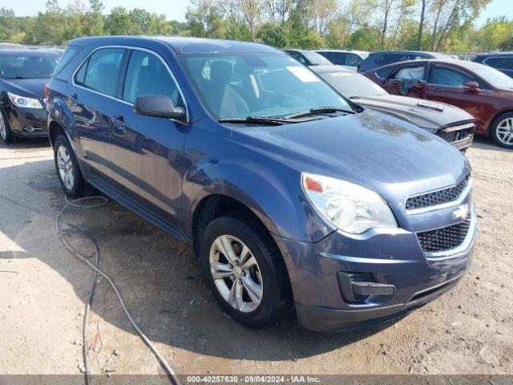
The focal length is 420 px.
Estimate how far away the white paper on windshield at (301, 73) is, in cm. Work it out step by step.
Edges: (286, 68), (320, 80)
Actual size: about 33.9 cm
Size in pixels = sqrt((320 - 286)^2 + (80 - 68)^2) = 36 px
Depth = focal length * actual size / size in pixels = 420 * 33.9 / 36 = 395.5 cm
